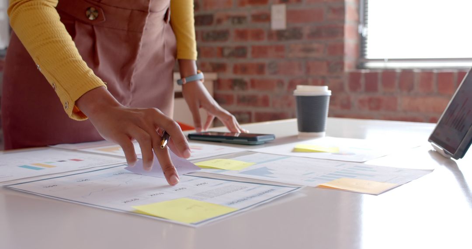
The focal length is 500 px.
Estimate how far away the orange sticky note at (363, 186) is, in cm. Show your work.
Edges: (317, 186), (399, 185)
Actual size ≈ 11.4 cm
Size in the image = √((399 - 317)² + (186 - 185)²) = 82 px
Depth = focal length · actual size / size in the image = 500 · 11.4 / 82 = 69.5 cm
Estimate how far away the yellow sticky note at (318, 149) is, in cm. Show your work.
Edges: (293, 148), (338, 148)
Actual size ≈ 9.4 cm
Size in the image = 338 - 293 = 45 px
Depth = focal length · actual size / size in the image = 500 · 9.4 / 45 = 104.4 cm
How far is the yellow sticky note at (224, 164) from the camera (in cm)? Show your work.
Edges: (195, 162), (251, 165)
Actual size ≈ 9.5 cm
Size in the image = √((251 - 195)² + (165 - 162)²) = 56 px
Depth = focal length · actual size / size in the image = 500 · 9.5 / 56 = 84.8 cm
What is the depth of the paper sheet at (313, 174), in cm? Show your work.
Edges: (198, 161), (408, 182)
Actual size ≈ 33.7 cm
Size in the image = √((408 - 198)² + (182 - 161)²) = 211 px
Depth = focal length · actual size / size in the image = 500 · 33.7 / 211 = 79.9 cm
